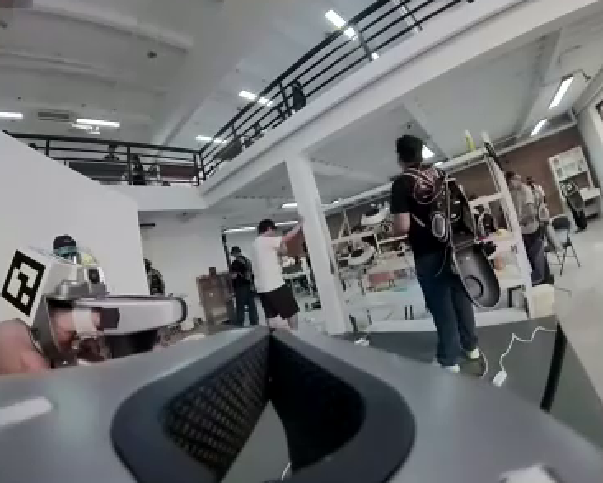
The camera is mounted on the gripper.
point (102, 200) range from camera ... 2.00 meters
closest to lens, point (427, 182) or point (160, 30) ... point (427, 182)
point (277, 155) distance from viewpoint ... 3.33 meters
point (323, 137) depth ... 2.84 meters
closest between point (68, 309) and point (109, 65) ... point (68, 309)
